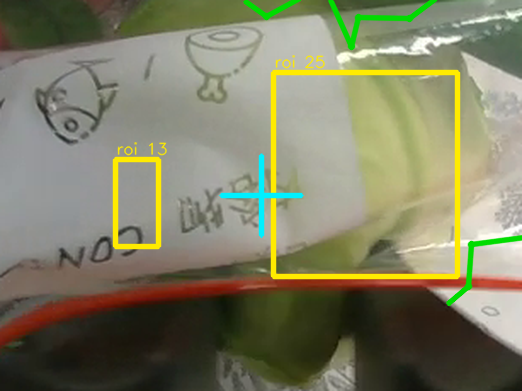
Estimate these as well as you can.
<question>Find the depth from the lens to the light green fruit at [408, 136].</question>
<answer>approx. 10.1 cm</answer>
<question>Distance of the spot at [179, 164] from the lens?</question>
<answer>approx. 9.2 cm</answer>
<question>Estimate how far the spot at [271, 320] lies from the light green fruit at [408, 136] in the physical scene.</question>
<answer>approx. 3.7 cm</answer>
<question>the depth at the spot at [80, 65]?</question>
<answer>approx. 9.5 cm</answer>
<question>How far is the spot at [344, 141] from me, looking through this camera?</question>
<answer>approx. 9.4 cm</answer>
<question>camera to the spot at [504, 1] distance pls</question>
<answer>approx. 10.9 cm</answer>
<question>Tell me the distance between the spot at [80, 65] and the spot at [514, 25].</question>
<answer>approx. 7.1 cm</answer>
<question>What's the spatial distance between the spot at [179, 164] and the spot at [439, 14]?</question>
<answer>approx. 5.0 cm</answer>
